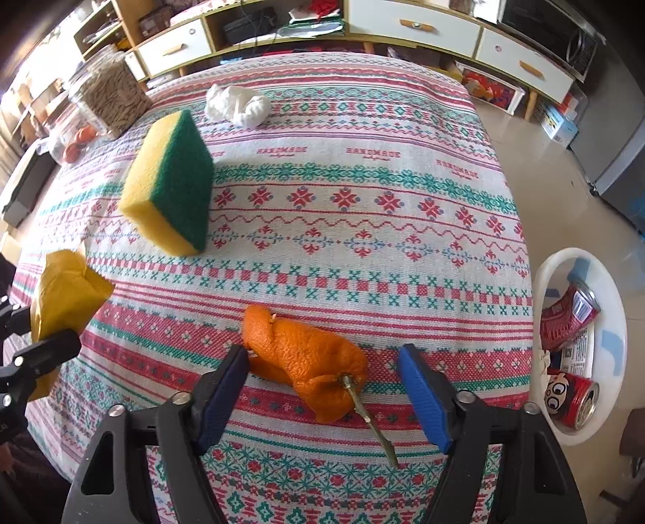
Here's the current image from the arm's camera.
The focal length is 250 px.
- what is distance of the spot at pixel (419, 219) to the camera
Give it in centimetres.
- Approximately 14.1 cm.
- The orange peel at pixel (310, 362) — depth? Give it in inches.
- 3.8 in, roughly.
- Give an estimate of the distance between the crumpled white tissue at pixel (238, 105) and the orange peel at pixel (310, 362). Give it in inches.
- The distance is about 8.0 in.
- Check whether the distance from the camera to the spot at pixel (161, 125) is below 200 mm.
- yes
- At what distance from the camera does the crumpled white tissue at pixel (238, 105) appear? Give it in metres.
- Close to 0.160 m.
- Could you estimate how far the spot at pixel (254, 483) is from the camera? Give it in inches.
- Roughly 3.8 in.
